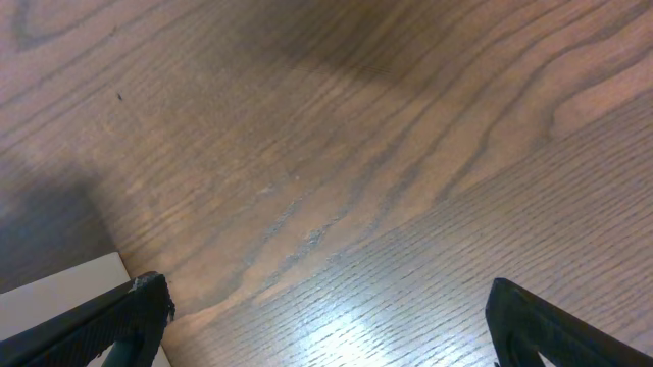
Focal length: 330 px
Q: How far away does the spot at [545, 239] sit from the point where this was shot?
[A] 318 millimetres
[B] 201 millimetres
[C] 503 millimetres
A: B
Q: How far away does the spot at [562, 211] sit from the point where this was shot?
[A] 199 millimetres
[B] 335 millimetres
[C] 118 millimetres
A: A
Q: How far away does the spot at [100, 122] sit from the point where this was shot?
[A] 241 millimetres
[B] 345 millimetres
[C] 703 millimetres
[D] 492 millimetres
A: A
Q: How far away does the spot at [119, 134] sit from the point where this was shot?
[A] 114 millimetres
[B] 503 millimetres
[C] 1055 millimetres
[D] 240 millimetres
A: D
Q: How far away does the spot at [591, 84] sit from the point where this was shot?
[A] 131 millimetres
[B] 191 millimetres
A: B
